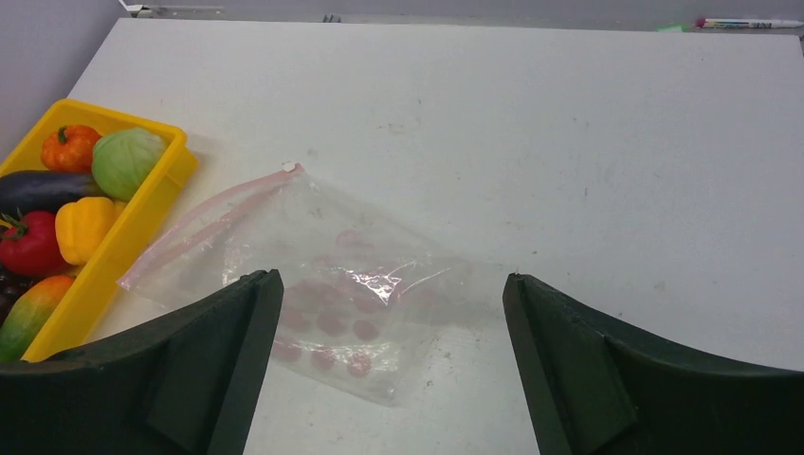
- width of the green cabbage in scene: 0.075m.
- est. distance the green cabbage seen at x=126, y=152 to the yellow tray seen at x=82, y=307: 0.193m.
